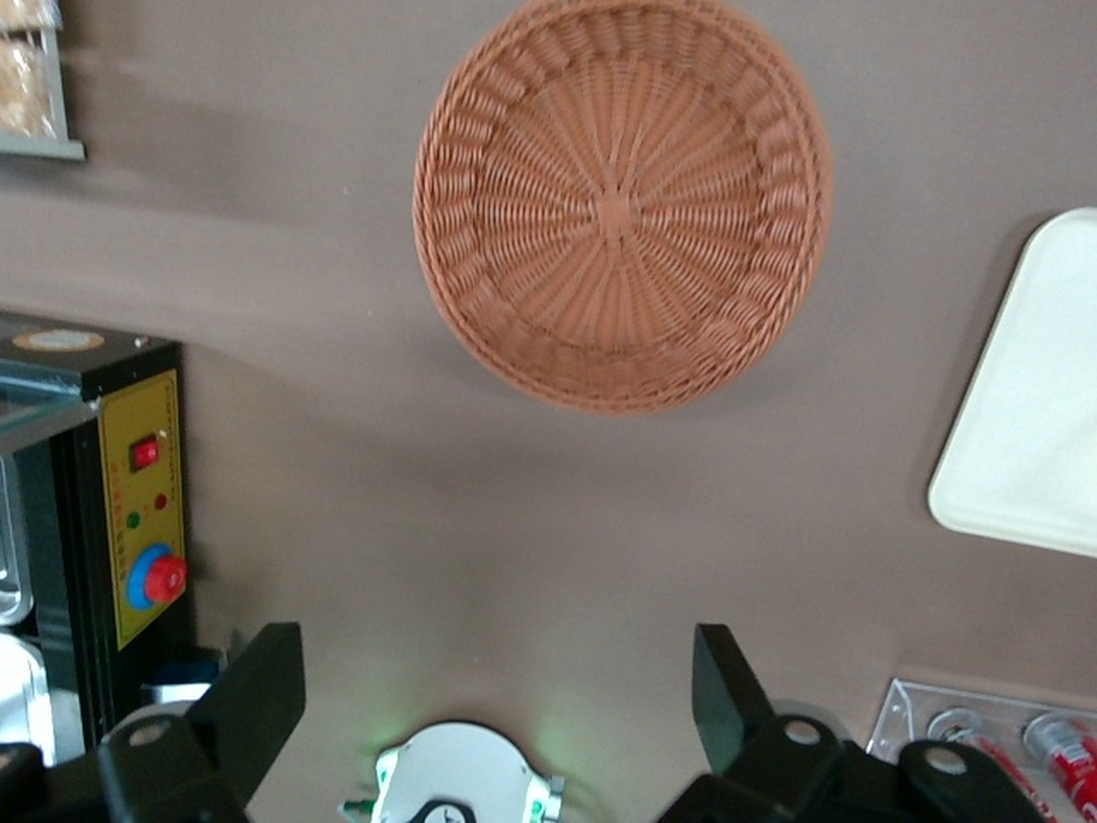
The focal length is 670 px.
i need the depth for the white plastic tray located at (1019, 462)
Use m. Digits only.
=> 0.551
